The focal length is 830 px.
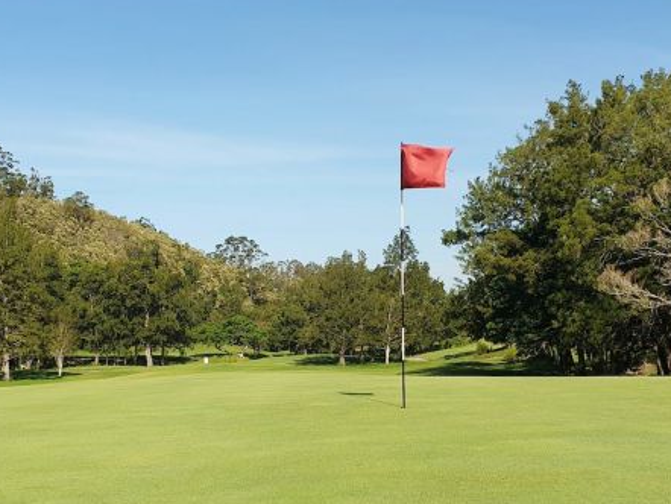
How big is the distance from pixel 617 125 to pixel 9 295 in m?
51.6

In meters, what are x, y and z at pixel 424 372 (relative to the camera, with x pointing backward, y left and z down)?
(-58.89, -6.29, 8.52)

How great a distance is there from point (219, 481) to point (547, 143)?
47.5 metres

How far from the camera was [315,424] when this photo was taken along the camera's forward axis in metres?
17.0

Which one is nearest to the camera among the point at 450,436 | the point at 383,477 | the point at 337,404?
the point at 383,477

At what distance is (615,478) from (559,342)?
139ft

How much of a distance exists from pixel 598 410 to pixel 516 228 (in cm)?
3645

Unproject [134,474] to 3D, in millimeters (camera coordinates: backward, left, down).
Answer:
(-11470, 2756, 3043)

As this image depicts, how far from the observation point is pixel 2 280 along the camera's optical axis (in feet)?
234

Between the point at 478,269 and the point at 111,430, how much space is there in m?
39.2

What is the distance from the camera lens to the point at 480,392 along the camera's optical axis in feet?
85.6

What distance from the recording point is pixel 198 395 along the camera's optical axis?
2842 centimetres

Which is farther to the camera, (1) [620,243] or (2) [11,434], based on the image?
(1) [620,243]

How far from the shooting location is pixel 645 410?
1849 centimetres

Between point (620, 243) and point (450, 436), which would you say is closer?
point (450, 436)

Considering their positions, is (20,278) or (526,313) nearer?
(526,313)

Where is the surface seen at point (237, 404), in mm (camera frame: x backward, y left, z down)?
(-23264, 2731, 4247)

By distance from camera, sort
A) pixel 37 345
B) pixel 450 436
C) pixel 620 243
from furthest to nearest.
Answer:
pixel 37 345, pixel 620 243, pixel 450 436

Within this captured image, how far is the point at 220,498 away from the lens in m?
9.57

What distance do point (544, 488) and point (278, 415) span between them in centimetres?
1058

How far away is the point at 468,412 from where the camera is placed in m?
18.9

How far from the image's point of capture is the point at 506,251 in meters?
51.6

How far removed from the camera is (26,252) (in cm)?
7356
